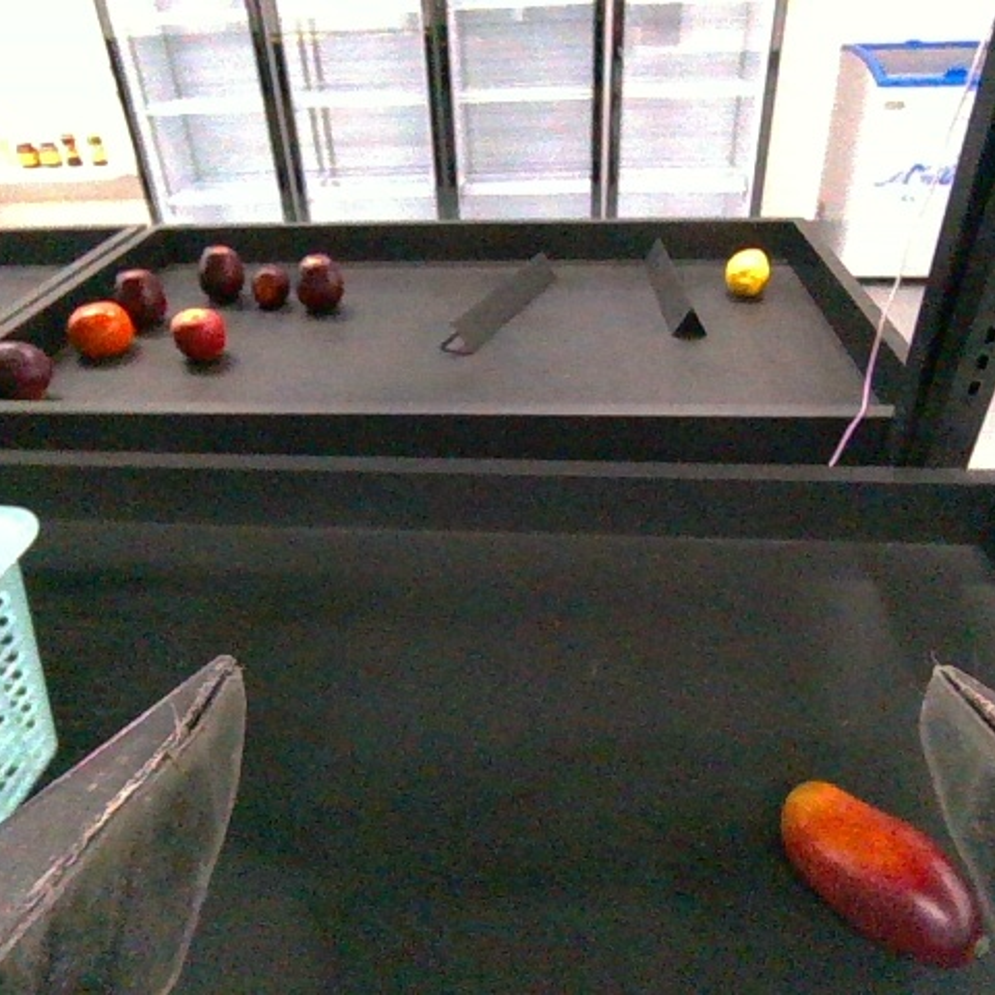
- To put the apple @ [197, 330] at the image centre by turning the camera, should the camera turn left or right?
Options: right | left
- left
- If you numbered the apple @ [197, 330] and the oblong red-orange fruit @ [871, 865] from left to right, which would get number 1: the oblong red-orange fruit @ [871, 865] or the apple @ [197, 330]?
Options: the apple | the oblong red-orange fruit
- the apple
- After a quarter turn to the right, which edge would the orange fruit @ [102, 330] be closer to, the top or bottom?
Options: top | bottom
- top
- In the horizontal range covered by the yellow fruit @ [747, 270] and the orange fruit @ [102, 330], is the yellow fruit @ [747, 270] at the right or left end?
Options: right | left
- right
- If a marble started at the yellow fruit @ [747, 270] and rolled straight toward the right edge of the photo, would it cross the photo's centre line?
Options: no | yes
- no
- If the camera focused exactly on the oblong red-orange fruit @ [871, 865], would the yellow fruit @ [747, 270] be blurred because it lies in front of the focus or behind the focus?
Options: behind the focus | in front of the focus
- behind the focus
